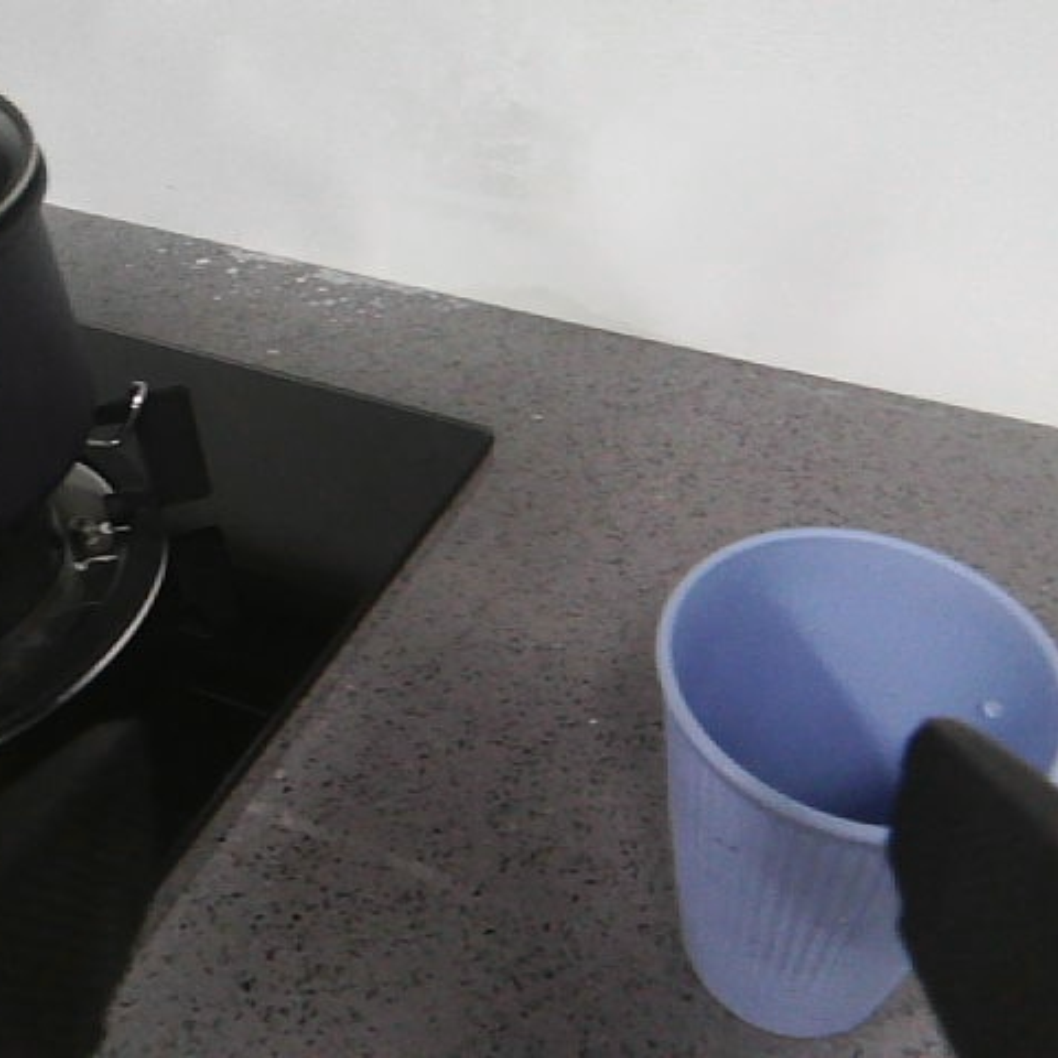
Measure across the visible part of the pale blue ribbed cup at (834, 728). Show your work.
Real span ≈ 10.8 cm
Edges: (678, 917), (968, 568)
Span in pixels = √((968 - 678)² + (917 - 568)²) = 454 px
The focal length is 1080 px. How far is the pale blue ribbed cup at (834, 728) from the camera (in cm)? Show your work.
Depth = focal length · real span / span in pixels = 1080 · 10.8 / 454 = 25.7 cm
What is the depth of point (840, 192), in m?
0.427
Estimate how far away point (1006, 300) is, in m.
0.428
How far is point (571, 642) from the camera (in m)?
0.363
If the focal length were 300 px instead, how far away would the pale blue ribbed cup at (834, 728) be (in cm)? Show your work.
Depth = focal length · real span / span in pixels = 300 · 10.8 / 454 = 7.1 cm
